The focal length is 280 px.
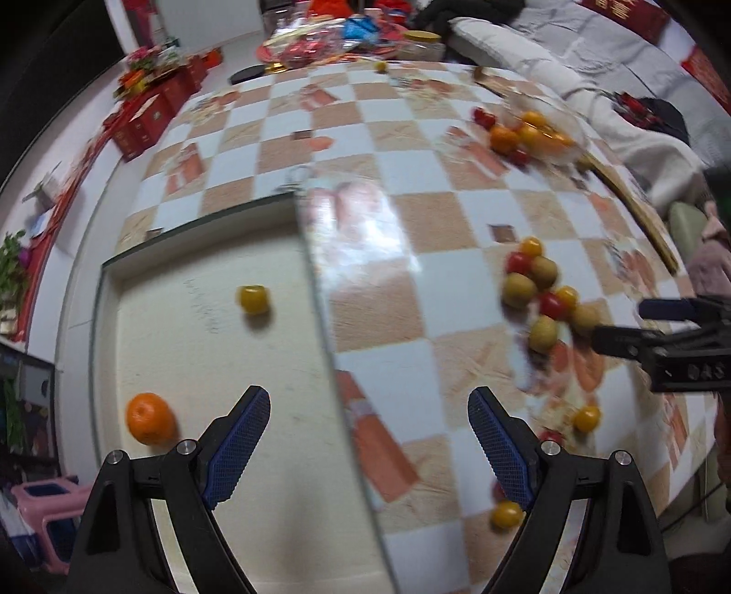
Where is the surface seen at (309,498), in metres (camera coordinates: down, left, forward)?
(0.120, 0.038, 0.150)

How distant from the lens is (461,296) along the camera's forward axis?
0.663 feet

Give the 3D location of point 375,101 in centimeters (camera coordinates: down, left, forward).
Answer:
(-28.5, -0.9, 30.4)

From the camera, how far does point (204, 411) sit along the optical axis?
167 mm

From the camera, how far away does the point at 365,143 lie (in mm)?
267

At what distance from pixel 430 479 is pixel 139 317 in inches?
10.61

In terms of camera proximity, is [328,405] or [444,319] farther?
[444,319]

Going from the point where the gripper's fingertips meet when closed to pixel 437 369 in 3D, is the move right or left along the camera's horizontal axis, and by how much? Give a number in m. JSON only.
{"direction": "right", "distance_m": 0.047}

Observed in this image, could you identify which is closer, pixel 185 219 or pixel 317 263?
pixel 317 263

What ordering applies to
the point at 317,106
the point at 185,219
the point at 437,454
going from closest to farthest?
the point at 437,454, the point at 185,219, the point at 317,106

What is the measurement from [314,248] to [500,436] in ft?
0.615

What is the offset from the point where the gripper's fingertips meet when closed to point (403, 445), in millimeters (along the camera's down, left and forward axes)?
(51, -23, 36)

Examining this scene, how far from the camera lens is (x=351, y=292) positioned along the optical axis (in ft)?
0.671

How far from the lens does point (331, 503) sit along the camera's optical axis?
0.150 m

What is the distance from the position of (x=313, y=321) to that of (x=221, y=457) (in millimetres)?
131

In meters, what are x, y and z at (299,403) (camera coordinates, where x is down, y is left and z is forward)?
(0.059, 0.045, 0.173)

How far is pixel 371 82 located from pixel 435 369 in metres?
0.422

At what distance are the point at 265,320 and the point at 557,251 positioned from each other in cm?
26.0

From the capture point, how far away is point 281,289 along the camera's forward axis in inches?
7.94

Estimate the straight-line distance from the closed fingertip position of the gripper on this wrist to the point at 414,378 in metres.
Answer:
0.061

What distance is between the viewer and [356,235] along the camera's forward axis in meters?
0.222

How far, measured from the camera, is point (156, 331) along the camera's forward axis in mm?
187

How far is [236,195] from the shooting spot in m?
0.244

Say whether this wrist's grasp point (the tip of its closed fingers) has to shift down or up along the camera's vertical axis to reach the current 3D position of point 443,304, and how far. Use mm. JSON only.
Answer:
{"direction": "up", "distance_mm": 41}

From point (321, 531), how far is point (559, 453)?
0.510 ft

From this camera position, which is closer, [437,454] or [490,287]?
[437,454]

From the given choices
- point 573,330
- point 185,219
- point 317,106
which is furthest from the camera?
point 317,106
